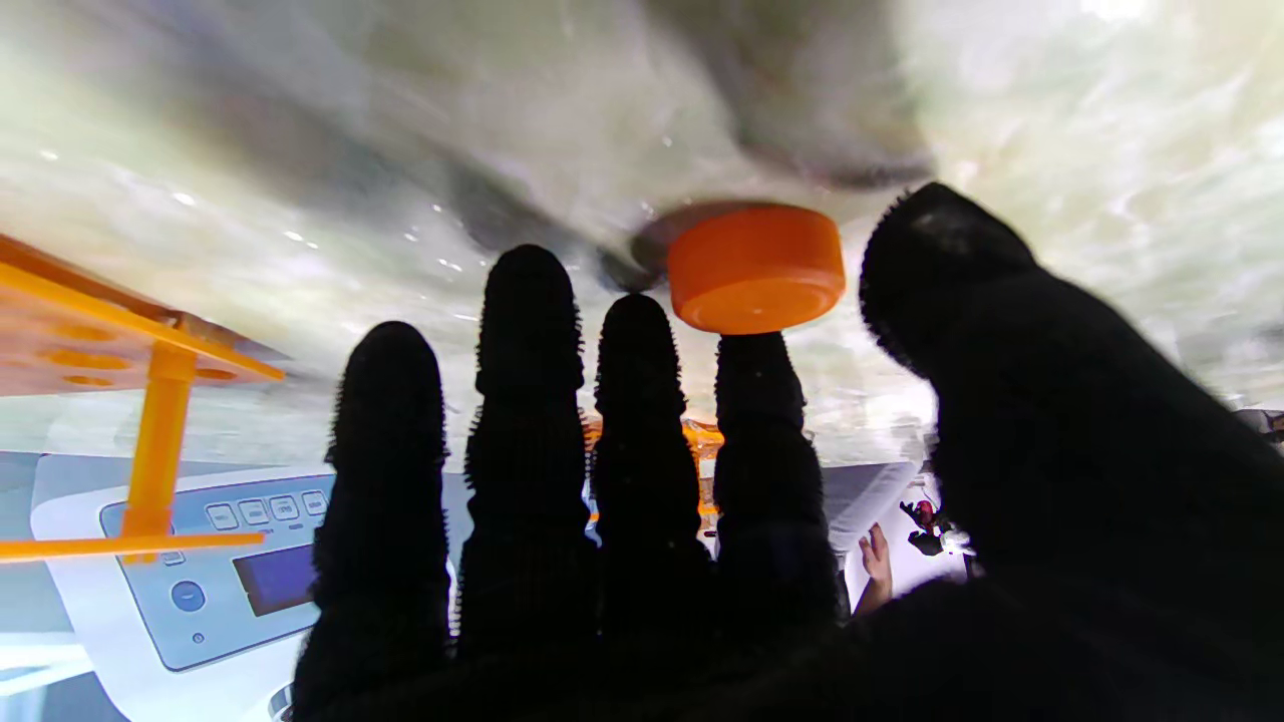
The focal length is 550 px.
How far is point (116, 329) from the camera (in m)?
0.115
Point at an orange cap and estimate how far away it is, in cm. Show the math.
Pixel: (756, 267)
Edges: (669, 283), (841, 257)
Size in pixels = √((841 - 669)² + (283 - 257)²) = 174 px
True size ≈ 3.1 cm
Distance = focal length × true size / size in pixels = 550 × 3.1 / 174 = 9.8 cm
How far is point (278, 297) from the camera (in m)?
0.123
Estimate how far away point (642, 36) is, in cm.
6.1
